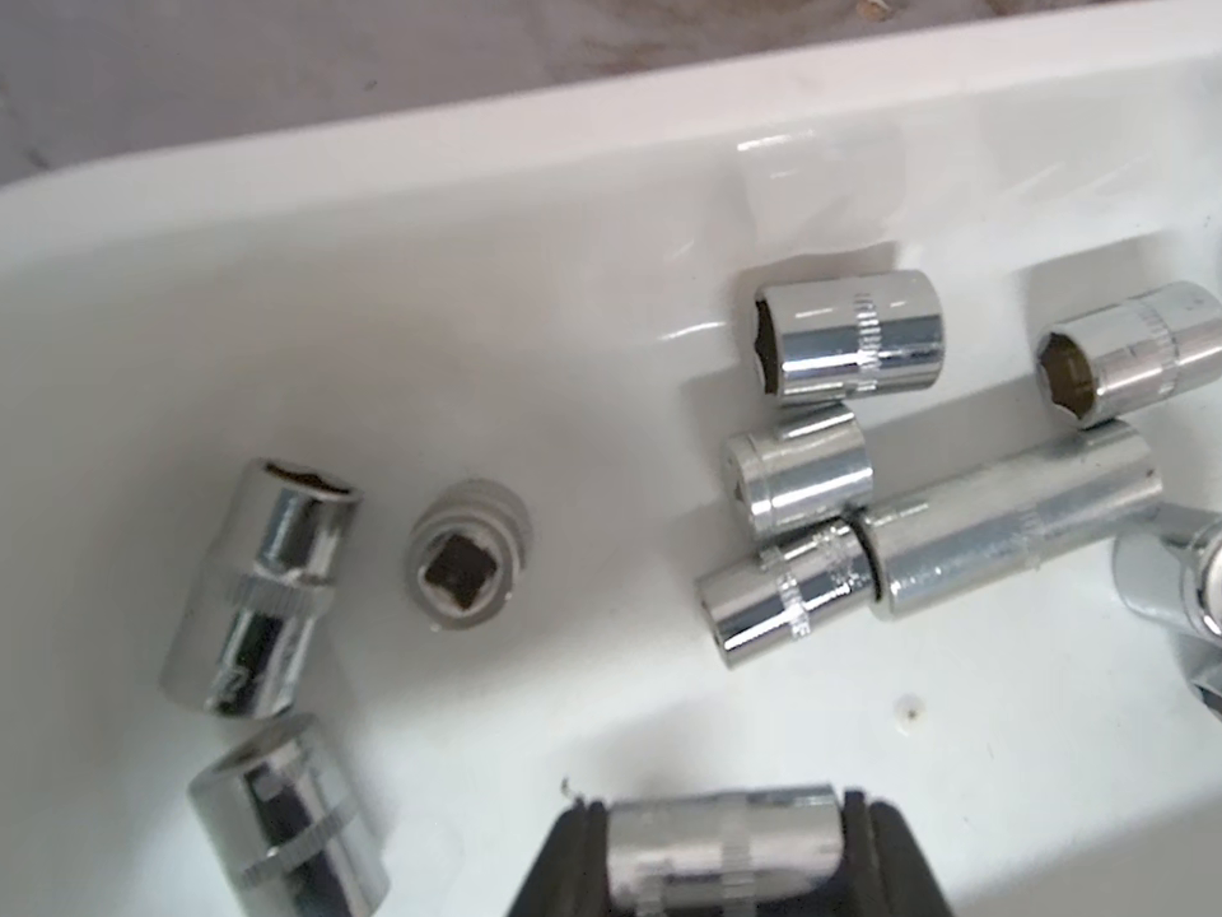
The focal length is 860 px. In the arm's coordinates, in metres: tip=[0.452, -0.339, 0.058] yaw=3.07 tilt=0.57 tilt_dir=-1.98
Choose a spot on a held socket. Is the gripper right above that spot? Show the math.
Held socket: pixel (718, 859)
Spot straight below the gripper: (732, 850)
Offset right in the image: about -0.004 m
Offset up in the image: about 0.006 m
Image right, in the arm's axes = (cos(yaw), sin(yaw)) = (cos(3.07), sin(3.07)) = (-0.997, 0.072)
Image up, in the arm's axes = (-sin(yaw), cos(yaw)) = (-0.072, -0.997)
Move = offset right * image right + offset up * image up = -0.004 * (-0.997, 0.072) + 0.006 * (-0.072, -0.997) = (0.004, -0.006) m
New position = tip + move = (0.452, -0.339) + (0.004, -0.006) = (0.456, -0.345) m
Distance to move = sqrt(0.004^2 + (-0.006)^2) = 0.007 m
Lined up (within 0.02 m)? 0.007 < 0.02, so yes
